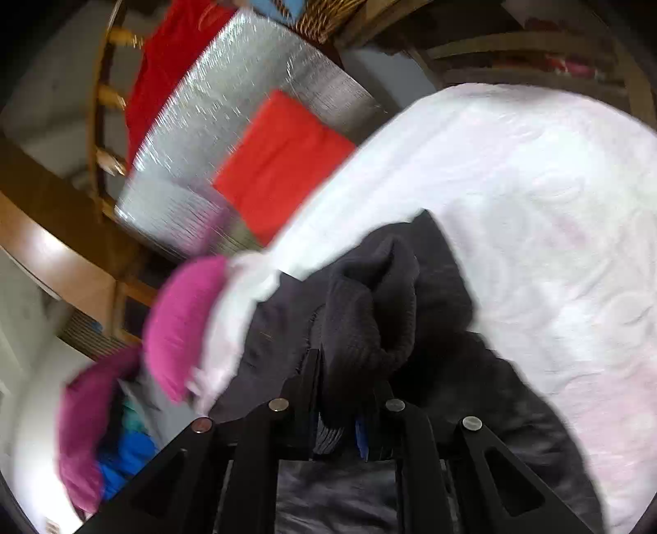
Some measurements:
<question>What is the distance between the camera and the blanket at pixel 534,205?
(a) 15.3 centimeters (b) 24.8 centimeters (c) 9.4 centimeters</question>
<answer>(a)</answer>
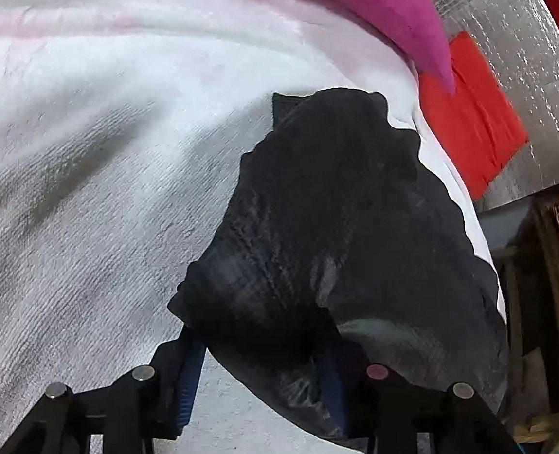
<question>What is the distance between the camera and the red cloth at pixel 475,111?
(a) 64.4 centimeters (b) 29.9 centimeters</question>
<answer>(a)</answer>
